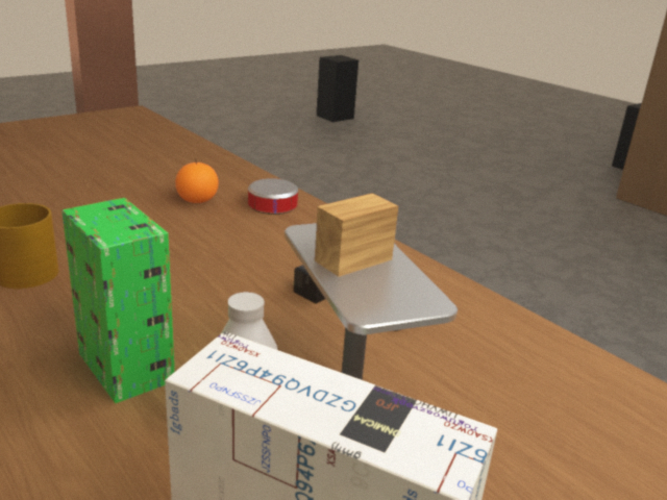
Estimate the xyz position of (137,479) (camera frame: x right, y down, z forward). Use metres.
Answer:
(-0.170, 0.199, 0.574)

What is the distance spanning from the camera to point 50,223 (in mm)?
848

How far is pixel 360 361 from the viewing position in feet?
2.070

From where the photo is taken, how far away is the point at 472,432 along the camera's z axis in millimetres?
353

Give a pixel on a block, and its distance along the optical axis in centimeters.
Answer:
(355,233), 56.5 centimeters

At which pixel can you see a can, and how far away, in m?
(272, 196), 1.093 m

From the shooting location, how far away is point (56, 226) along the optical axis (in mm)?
1015

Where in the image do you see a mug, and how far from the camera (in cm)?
(19, 247), 81.9 cm

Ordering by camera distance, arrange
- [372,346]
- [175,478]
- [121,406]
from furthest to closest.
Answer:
[372,346] → [121,406] → [175,478]

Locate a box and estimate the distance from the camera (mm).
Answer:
[121, 296], 615 mm

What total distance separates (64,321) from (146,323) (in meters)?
0.197

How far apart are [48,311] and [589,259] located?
7.182 feet

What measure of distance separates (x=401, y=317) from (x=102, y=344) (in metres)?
0.308

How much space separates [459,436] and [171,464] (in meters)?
0.173

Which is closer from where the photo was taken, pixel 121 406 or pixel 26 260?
pixel 121 406

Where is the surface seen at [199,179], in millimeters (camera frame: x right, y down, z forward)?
(-220, -116, 1093)

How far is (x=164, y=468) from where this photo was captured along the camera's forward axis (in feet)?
1.929

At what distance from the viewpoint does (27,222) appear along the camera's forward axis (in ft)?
2.907

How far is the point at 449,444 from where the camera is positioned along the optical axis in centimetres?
34.4

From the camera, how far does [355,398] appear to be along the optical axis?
371 mm
